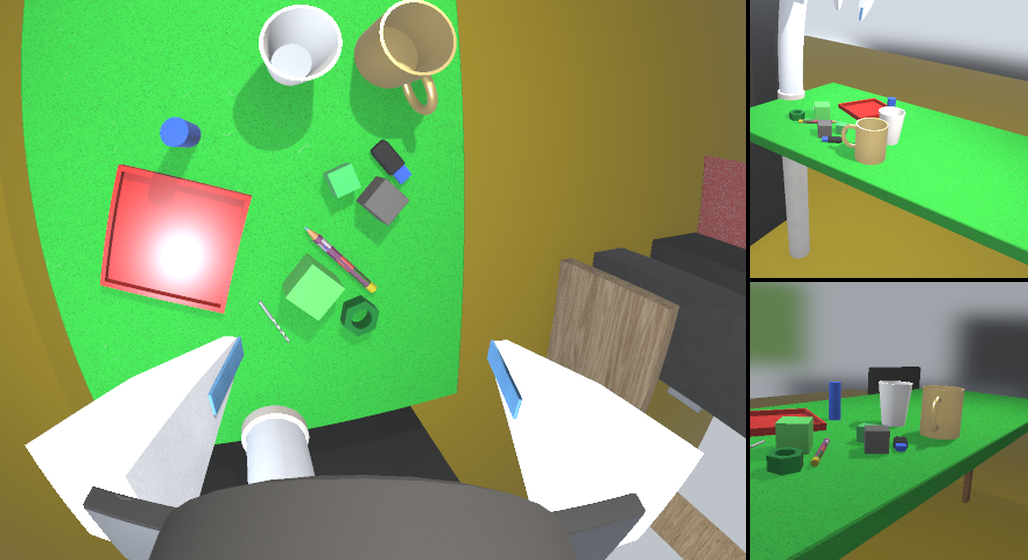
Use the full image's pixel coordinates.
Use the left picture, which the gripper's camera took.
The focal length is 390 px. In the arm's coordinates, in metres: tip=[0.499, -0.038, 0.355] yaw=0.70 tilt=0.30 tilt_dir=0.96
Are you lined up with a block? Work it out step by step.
Block: pixel (342, 179)
Where the gripper would land: (287, 211)
Offset right in the image ≈ 0.053 m
Offset up in the image ≈ 0.034 m
Image right, in the arm's axes = (cos(yaw), sin(yaw)) = (cos(0.70), sin(0.70)) = (0.765, 0.644)
Image up, in the arm's axes = (-sin(yaw), cos(yaw)) = (-0.644, 0.765)
Move = offset right × image right + offset up × image up = 0.053 × (0.765, 0.644) + 0.034 × (-0.644, 0.765) = (0.019, 0.060) m
Goal = tip + move = (0.499, -0.038) + (0.019, 0.060) = (0.518, 0.022) m
Length of the move = √(0.019² + 0.060²) = 0.063 m
Lined up (within 0.02 m)? 0.063 ≥ 0.02, so no
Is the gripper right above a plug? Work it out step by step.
Plug: pixel (391, 161)
Where the gripper would land: (287, 211)
Offset right in the image ≈ 0.109 m
Offset up in the image ≈ 0.052 m
Image right, in the arm's axes = (cos(yaw), sin(yaw)) = (cos(0.70), sin(0.70)) = (0.765, 0.644)
Image up, in the arm's axes = (-sin(yaw), cos(yaw)) = (-0.644, 0.765)
Move = offset right × image right + offset up × image up = 0.109 × (0.765, 0.644) + 0.052 × (-0.644, 0.765) = (0.050, 0.110) m
Goal = tip + move = (0.499, -0.038) + (0.050, 0.110) = (0.549, 0.072) m
Length of the move = √(0.050² + 0.110²) = 0.121 m
Lined up (within 0.02 m)? 0.121 ≥ 0.02, so no
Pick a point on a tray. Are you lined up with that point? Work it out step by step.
Tray: pixel (173, 238)
Where the gripper would land: (287, 211)
Offset right in the image ≈ -0.124 m
Offset up in the image ≈ -0.018 m
Image right, in the arm's axes = (cos(yaw), sin(yaw)) = (cos(0.70), sin(0.70)) = (0.765, 0.644)
Image up, in the arm's axes = (-sin(yaw), cos(yaw)) = (-0.644, 0.765)
Move = offset right × image right + offset up × image up = -0.124 × (0.765, 0.644) + (-0.018) × (-0.644, 0.765) = (-0.083, -0.094) m
Goal = tip + move = (0.499, -0.038) + (-0.083, -0.094) = (0.416, -0.132) m
Length of the move = √((-0.083)² + (-0.094)²) = 0.125 m
Lined up (within 0.02 m)? 0.125 ≥ 0.02, so no
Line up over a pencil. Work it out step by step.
Pencil: pixel (342, 260)
Where the gripper would land: (287, 211)
Offset right in the image ≈ 0.057 m
Offset up in the image ≈ -0.055 m
Image right, in the arm's axes = (cos(yaw), sin(yaw)) = (cos(0.70), sin(0.70)) = (0.765, 0.644)
Image up, in the arm's axes = (-sin(yaw), cos(yaw)) = (-0.644, 0.765)
Move = offset right × image right + offset up × image up = 0.057 × (0.765, 0.644) + (-0.055) × (-0.644, 0.765) = (0.079, -0.005) m
Goal = tip + move = (0.499, -0.038) + (0.079, -0.005) = (0.578, -0.043) m
Length of the move = √(0.079² + (-0.005)²) = 0.079 m
Lined up already (within 0.02 m)? 0.079 ≥ 0.02, so no
